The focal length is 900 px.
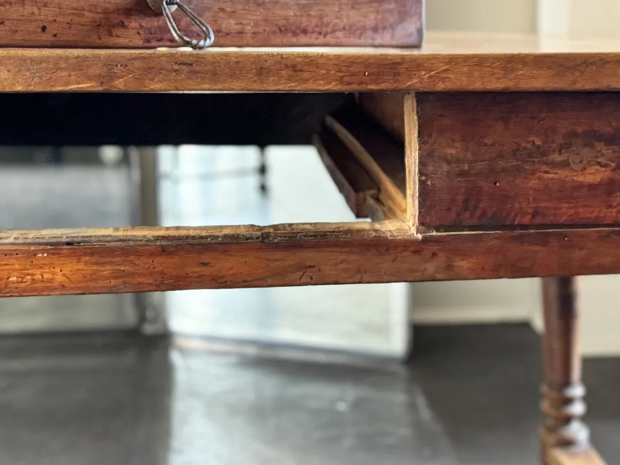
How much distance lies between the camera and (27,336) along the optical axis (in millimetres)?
2595

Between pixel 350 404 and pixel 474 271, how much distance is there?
1.47m

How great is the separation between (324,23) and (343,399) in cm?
148

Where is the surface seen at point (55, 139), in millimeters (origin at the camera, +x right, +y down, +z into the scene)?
(-347, -127, 1251)

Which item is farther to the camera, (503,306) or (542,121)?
(503,306)

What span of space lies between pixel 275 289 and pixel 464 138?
2042mm

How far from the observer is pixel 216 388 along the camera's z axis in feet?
7.17

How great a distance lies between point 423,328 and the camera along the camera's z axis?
2.61 metres

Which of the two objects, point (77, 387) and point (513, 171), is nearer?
point (513, 171)

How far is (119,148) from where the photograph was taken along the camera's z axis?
2.71 m

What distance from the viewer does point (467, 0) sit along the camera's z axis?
8.24 ft

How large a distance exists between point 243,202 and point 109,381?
0.76m

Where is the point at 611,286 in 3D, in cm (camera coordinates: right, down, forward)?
(80, 14, 234)

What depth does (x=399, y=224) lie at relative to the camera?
0.67 m

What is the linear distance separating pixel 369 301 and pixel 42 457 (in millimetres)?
932

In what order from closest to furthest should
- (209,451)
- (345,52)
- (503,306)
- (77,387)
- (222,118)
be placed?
(345,52), (222,118), (209,451), (77,387), (503,306)

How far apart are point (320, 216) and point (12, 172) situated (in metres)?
1.00

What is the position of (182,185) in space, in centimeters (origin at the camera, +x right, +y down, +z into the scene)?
(-38, -14, 270)

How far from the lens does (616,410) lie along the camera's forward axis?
6.56 feet

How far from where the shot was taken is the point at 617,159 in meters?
0.64

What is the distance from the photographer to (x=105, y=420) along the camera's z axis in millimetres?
1994

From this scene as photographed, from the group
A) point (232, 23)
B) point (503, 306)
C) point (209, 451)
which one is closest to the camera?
point (232, 23)

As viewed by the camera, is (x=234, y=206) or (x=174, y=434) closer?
(x=174, y=434)
